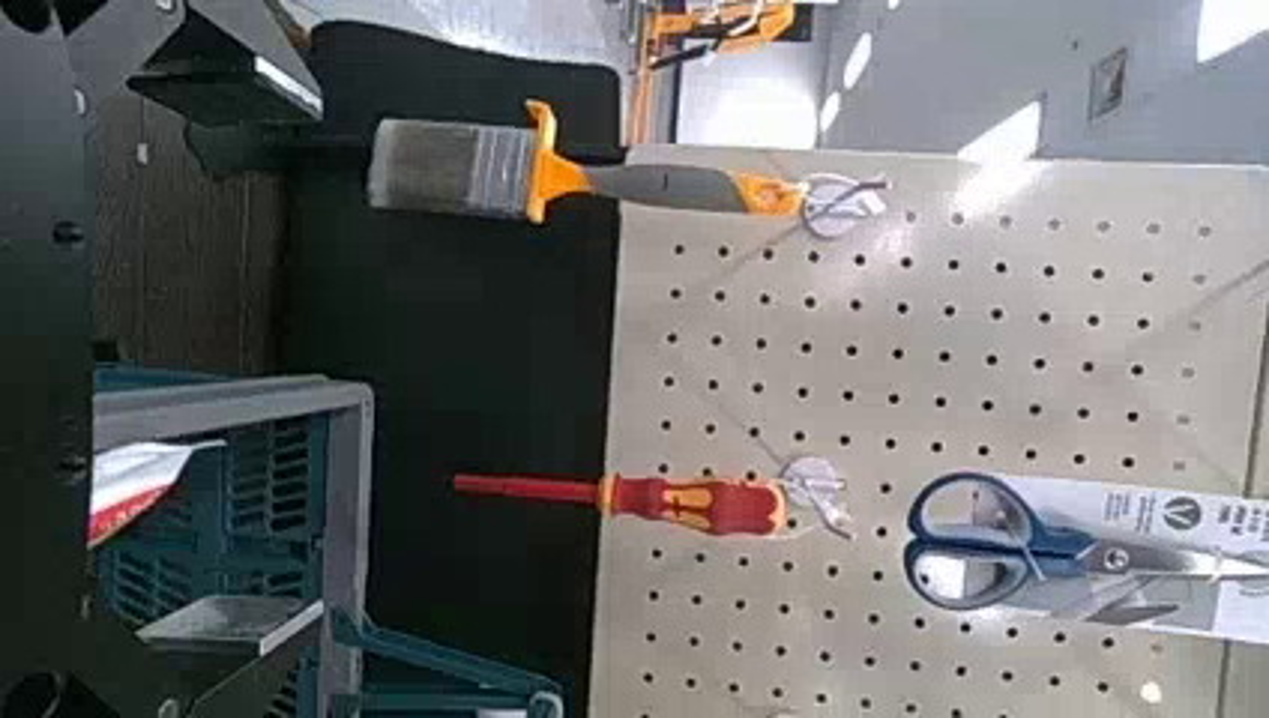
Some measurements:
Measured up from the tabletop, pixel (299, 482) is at thirteen centimetres.
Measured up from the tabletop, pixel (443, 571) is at zero centimetres.
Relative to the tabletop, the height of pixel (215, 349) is two centimetres.
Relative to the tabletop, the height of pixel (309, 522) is thirteen centimetres.
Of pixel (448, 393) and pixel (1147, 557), pixel (1147, 557) is higher.
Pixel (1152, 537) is ten centimetres above the tabletop.
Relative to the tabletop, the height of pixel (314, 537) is thirteen centimetres.
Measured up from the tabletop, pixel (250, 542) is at thirteen centimetres.
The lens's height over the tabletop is forty-four centimetres.
